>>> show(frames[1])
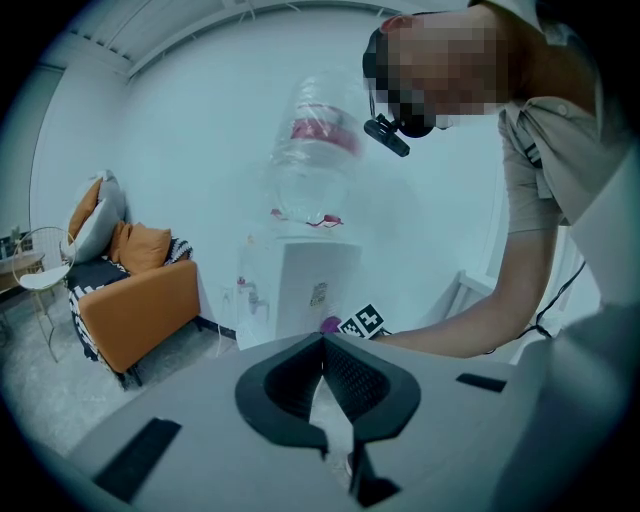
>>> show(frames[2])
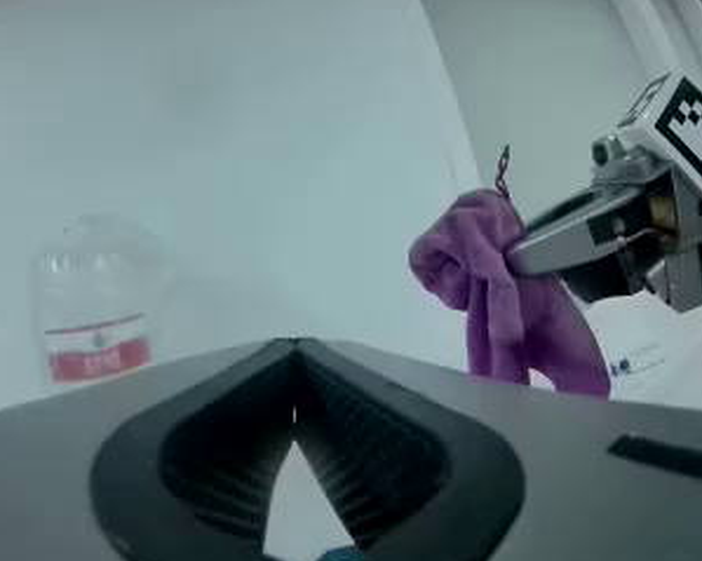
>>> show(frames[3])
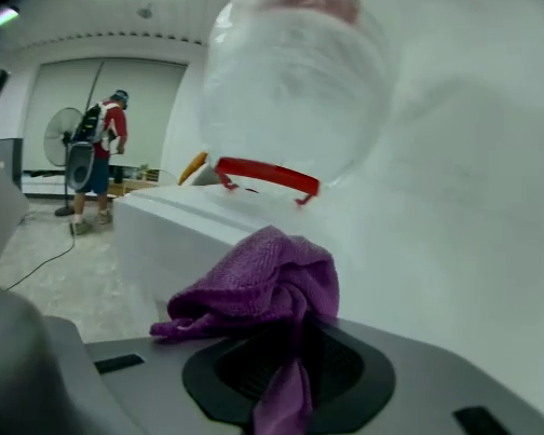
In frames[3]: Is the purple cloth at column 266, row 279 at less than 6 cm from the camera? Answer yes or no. No.
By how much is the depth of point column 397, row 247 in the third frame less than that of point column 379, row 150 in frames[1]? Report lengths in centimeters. 34.0
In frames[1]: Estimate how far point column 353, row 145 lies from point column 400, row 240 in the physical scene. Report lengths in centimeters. 51.6
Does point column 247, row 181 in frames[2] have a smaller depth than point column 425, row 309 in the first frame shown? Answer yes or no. No.
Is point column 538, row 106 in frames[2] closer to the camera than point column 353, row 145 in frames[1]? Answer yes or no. No.
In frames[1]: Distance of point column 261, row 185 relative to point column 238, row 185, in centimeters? 13.4
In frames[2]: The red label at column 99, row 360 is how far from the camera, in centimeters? 60.5
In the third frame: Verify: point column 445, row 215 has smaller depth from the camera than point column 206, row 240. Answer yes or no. No.
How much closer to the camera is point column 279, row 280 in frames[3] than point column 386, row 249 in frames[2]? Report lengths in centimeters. 99.5
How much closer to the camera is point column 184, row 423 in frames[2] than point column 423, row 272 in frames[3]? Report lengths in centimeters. 14.0
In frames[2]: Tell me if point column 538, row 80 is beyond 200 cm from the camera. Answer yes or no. No.
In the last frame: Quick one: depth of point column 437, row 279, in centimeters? 18.8
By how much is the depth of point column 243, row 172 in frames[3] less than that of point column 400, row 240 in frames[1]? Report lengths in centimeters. 52.7
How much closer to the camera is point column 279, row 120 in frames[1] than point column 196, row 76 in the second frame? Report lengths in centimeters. 31.8
